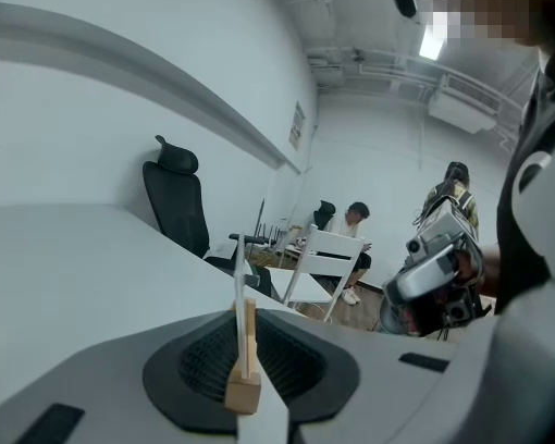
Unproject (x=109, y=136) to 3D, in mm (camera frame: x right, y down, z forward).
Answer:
(-723, -411, 464)

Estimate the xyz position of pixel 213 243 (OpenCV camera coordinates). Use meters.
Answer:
(-0.564, 0.186, 1.375)

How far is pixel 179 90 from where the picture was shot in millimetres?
695

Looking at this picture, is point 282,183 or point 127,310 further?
point 282,183

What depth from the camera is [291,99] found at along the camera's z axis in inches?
64.03

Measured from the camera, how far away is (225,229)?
1.476 metres

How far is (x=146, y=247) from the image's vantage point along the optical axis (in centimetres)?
31.4

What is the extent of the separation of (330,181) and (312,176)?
274 mm

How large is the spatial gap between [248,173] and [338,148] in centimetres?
162.3

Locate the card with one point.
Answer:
(262, 439)

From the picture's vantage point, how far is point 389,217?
2203 mm

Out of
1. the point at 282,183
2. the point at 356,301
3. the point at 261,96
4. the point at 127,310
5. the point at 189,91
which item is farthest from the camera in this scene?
the point at 282,183

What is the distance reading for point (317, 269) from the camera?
81.0 cm

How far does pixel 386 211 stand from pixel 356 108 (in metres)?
1.638

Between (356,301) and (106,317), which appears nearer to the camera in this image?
(106,317)

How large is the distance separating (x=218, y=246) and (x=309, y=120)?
2195mm

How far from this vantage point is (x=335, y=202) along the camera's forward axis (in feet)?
8.030

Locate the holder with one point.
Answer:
[242,390]

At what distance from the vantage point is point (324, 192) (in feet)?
8.200
